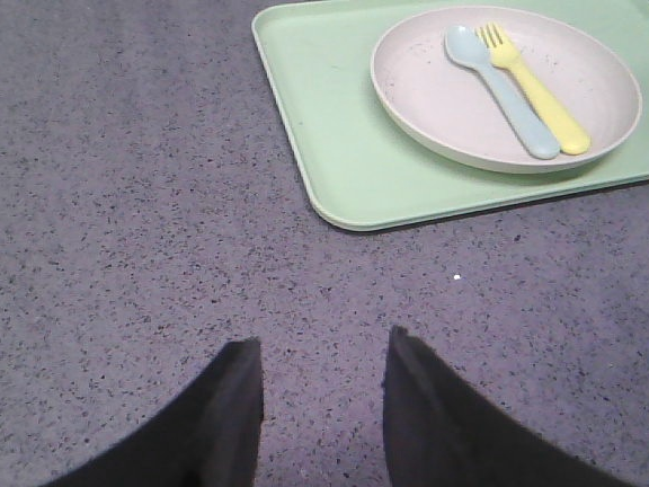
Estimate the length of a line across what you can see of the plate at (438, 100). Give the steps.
Actual size ≈ 19.2 cm
Edges: (371, 73), (641, 107)
Size in pixels = √((641 - 371)² + (107 - 73)²) = 272 px
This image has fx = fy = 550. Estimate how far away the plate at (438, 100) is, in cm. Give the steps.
Distance from the camera = focal length × actual size / size in pixels = 550 × 19.2 / 272 = 38.8 cm
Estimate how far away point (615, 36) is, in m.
0.502
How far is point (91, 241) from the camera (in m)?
0.340
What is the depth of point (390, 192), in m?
0.372
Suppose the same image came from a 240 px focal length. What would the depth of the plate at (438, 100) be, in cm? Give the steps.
Distance from the camera = focal length × actual size / size in pixels = 240 × 19.2 / 272 = 16.9 cm
